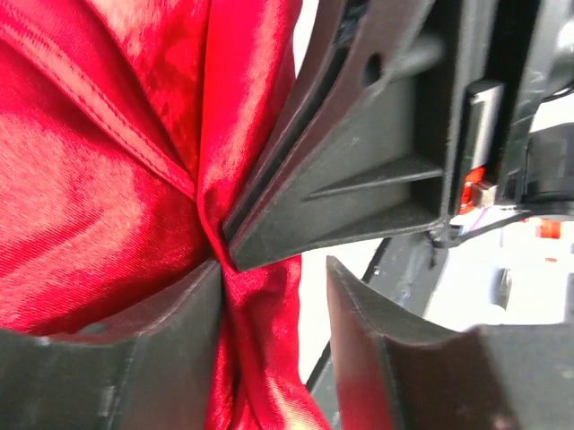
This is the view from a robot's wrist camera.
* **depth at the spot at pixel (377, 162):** 12.2 cm
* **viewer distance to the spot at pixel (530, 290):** 85.7 cm
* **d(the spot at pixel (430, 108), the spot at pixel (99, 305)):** 12.4 cm
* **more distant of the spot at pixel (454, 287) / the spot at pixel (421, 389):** the spot at pixel (454, 287)
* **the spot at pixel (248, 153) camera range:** 13.8 cm
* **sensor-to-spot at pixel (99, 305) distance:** 11.5 cm
